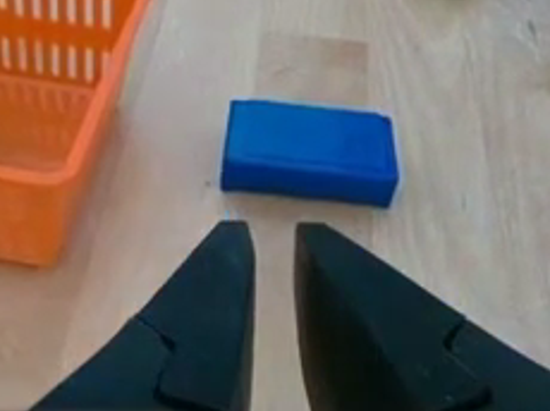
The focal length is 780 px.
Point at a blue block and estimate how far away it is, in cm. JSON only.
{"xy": [304, 151], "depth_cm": 27.5}
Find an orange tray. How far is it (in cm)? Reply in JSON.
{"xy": [17, 17], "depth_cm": 30.2}
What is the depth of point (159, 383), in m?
0.063
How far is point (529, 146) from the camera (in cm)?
30.4
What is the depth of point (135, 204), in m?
0.274
